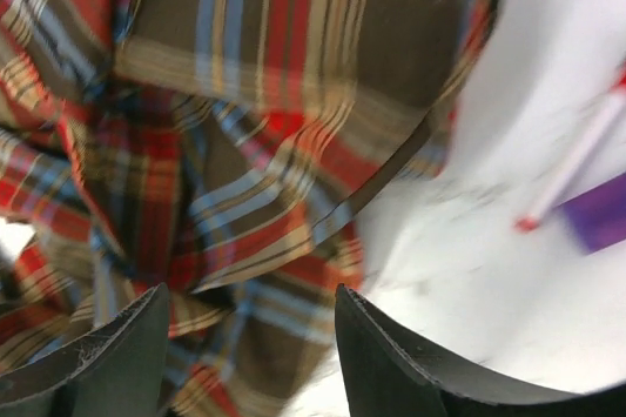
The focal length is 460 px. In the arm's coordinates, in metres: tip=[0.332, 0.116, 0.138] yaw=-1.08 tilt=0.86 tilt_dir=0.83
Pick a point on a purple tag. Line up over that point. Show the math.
Purple tag: at (590, 196)
Going straight down, the gripper lands at: (326, 258)
Error right in the image ≈ 0.122 m
Error up in the image ≈ 0.032 m
Image right, in the arm's axes = (cos(yaw), sin(yaw)) = (cos(-1.08), sin(-1.08)) = (0.471, -0.882)
Image up, in the arm's axes = (-sin(yaw), cos(yaw)) = (0.882, 0.471)
Move = error right * image right + error up * image up = 0.122 * (0.471, -0.882) + 0.032 * (0.882, 0.471) = (0.086, -0.093) m
Goal = tip + move = (0.332, 0.116) + (0.086, -0.093) = (0.418, 0.023) m
Distance to move = sqrt(0.086^2 + (-0.093)^2) = 0.127 m
Lined up already (within 0.02 m)? 0.127 >= 0.02, so no
